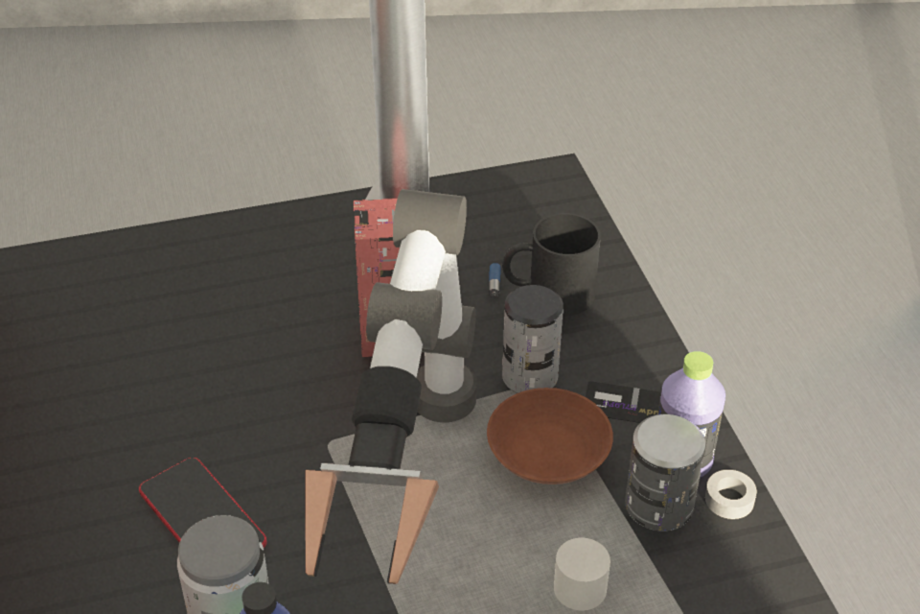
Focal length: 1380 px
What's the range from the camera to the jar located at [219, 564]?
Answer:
~1.30 m
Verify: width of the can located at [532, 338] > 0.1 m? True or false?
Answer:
False
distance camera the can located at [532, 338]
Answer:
~1.55 m
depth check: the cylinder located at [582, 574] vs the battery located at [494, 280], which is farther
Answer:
The battery
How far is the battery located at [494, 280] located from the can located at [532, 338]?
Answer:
~0.21 m
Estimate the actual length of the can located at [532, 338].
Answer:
~0.12 m
